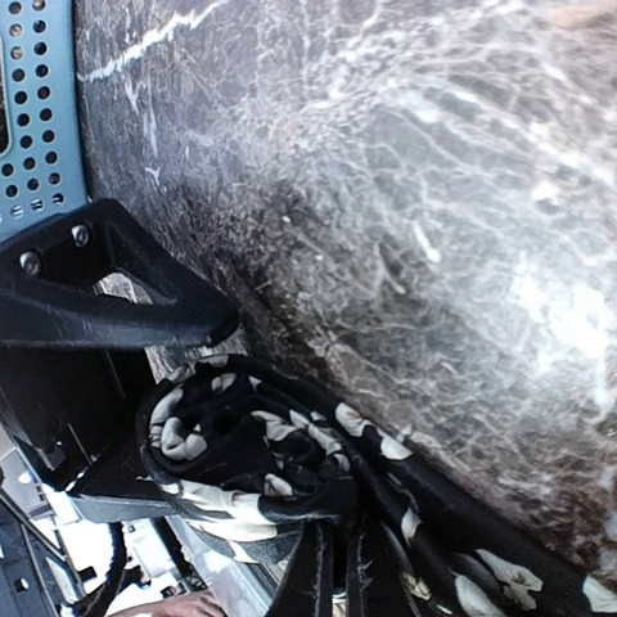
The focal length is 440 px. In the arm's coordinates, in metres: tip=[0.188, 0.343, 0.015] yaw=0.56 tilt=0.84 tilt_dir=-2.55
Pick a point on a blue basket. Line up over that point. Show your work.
Blue basket: pixel (31, 183)
Going straight down, the gripper lands at: (367, 512)
Gap right in the image ≈ -0.275 m
Gap up in the image ≈ 0.059 m
Image right, in the arm's axes = (cos(yaw), sin(yaw)) = (cos(0.56), sin(0.56)) = (0.847, 0.531)
Image up, in the arm's axes = (-sin(yaw), cos(yaw)) = (-0.531, 0.847)
Move = gap right × image right + gap up × image up = -0.275 × (0.847, 0.531) + 0.059 × (-0.531, 0.847) = (-0.264, -0.096) m
Goal = tip + move = (0.188, 0.343) + (-0.264, -0.096) = (-0.076, 0.247) m
Length of the move = √((-0.264)² + (-0.096)²) = 0.281 m
Lined up to begin with (within 0.02 m)? 0.281 ≥ 0.02, so no
